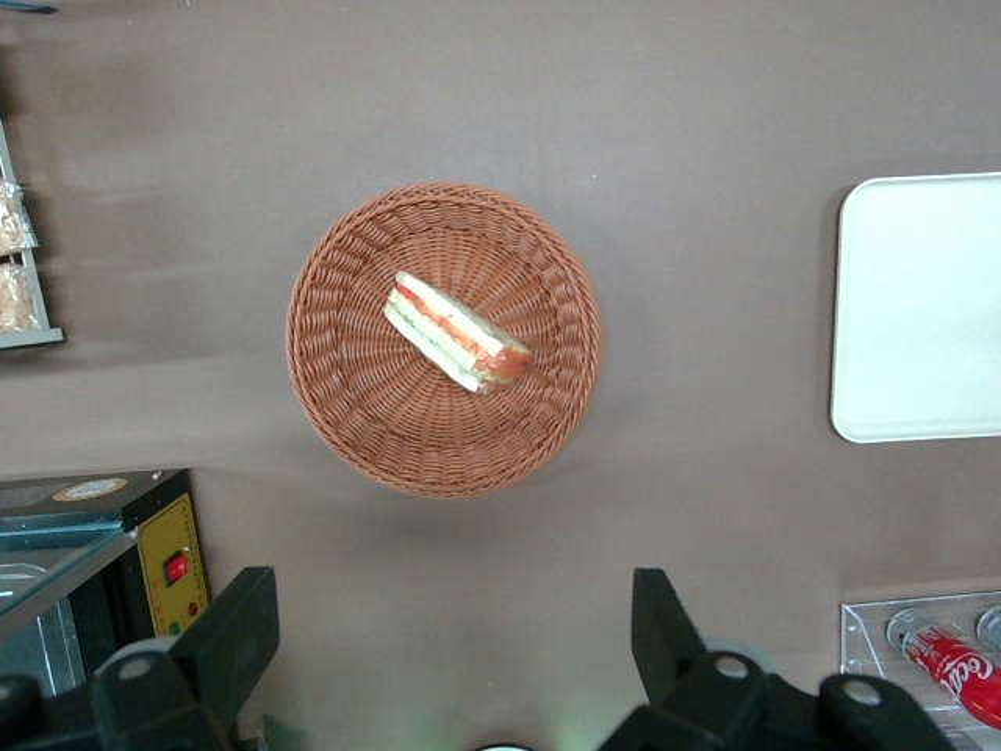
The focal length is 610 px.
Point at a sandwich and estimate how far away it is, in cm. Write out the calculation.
Location: (457, 332)
Endpoints: (435, 362), (470, 310)
Span in the image = √((470 - 435)² + (362 - 310)²) = 63 px
Actual span ≈ 5.3 cm
Depth = focal length × actual span / span in the image = 610 × 5.3 / 63 = 51.3 cm
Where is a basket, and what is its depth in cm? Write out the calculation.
Location: (337, 391)
Endpoints: (315, 247), (573, 432)
Span in the image = √((573 - 315)² + (432 - 247)²) = 317 px
Actual span ≈ 29.0 cm
Depth = focal length × actual span / span in the image = 610 × 29.0 / 317 = 55.8 cm
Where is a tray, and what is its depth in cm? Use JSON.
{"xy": [923, 313], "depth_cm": 61.1}
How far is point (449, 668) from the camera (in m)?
0.677
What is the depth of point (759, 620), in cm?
67.0
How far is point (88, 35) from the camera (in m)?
0.563
